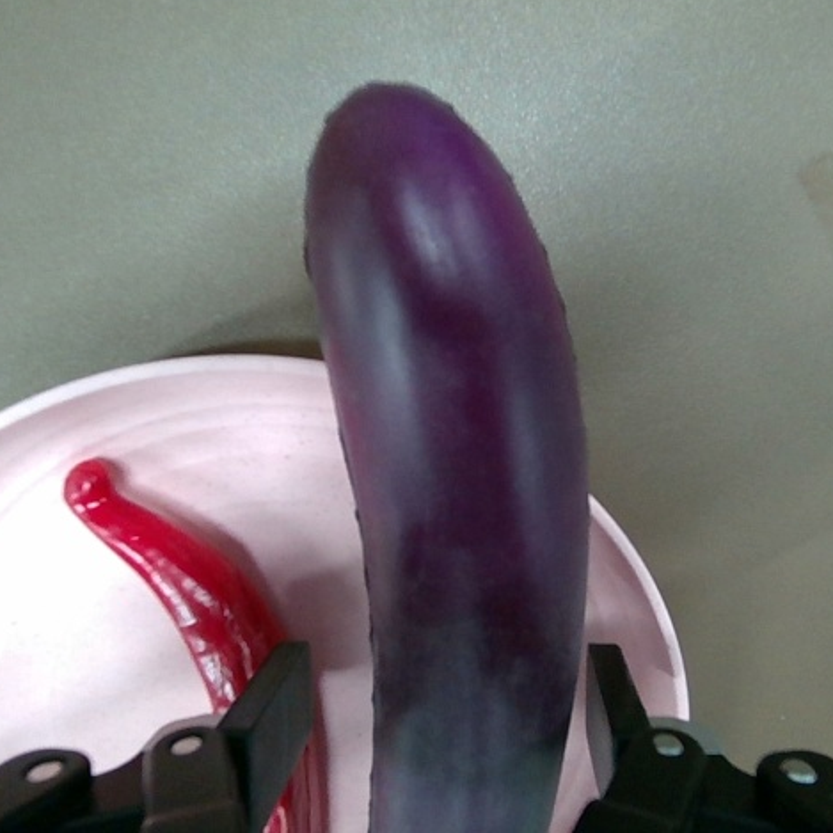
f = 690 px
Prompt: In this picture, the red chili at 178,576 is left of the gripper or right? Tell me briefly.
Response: Left, that's it.

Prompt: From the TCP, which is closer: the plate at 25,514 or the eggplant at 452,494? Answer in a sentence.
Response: The eggplant sits closer.

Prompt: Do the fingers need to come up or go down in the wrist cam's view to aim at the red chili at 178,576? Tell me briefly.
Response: Up.

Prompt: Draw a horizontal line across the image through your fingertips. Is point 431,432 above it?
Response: Yes.

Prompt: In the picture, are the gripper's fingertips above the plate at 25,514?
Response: No.

